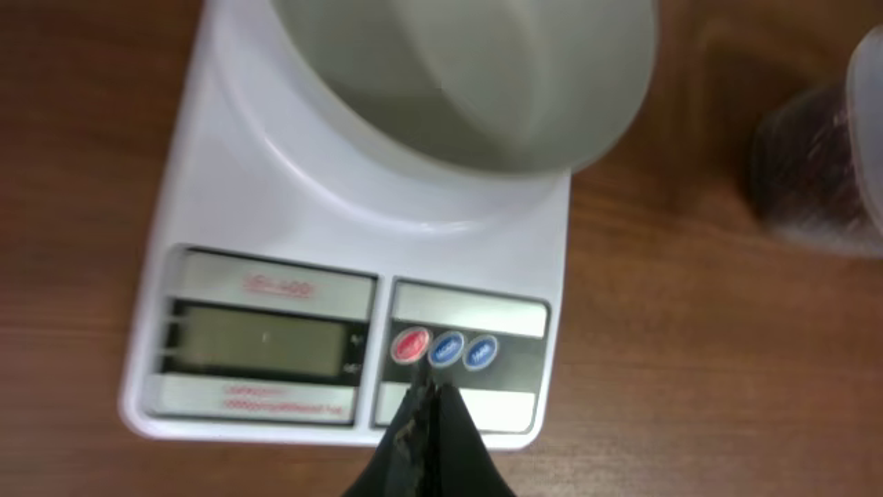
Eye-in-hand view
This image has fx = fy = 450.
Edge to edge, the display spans 19 mm.
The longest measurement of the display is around 52 mm.
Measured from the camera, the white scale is 162 mm away.
